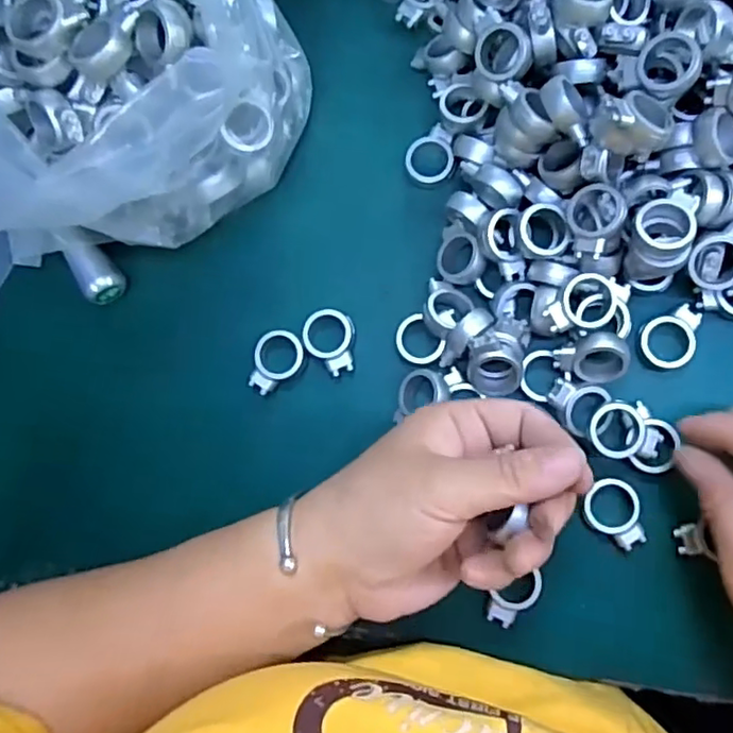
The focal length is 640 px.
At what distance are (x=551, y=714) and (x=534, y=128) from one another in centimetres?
25.3

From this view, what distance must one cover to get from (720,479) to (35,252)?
0.350 meters

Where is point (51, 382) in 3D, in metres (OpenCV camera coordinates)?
(-0.170, 0.008, 0.366)

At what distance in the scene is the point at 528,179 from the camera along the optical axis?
30.5 centimetres

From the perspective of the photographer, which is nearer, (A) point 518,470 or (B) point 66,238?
(A) point 518,470

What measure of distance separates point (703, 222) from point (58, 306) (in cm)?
33.3

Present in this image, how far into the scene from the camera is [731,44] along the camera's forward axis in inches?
9.87

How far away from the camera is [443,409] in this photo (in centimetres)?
26.3

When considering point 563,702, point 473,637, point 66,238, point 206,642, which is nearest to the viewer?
point 206,642

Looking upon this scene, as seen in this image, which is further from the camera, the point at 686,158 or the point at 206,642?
the point at 686,158

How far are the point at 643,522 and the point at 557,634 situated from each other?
0.067 metres

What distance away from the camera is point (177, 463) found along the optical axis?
13.84 inches

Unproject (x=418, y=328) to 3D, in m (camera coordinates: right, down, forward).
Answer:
(0.027, -0.020, 0.324)

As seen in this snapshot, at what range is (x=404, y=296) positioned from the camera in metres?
0.333

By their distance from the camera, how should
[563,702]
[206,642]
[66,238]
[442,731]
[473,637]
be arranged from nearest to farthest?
1. [442,731]
2. [206,642]
3. [563,702]
4. [473,637]
5. [66,238]

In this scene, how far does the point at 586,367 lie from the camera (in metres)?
0.301

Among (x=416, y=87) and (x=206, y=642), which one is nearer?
(x=206, y=642)

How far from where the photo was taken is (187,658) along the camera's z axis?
0.252 m

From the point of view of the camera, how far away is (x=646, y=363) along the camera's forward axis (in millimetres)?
304

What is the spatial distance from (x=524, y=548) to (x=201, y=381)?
193 mm

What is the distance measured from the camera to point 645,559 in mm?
301

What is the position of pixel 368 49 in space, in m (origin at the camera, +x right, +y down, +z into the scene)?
(0.002, -0.175, 0.345)

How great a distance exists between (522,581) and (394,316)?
14.4cm
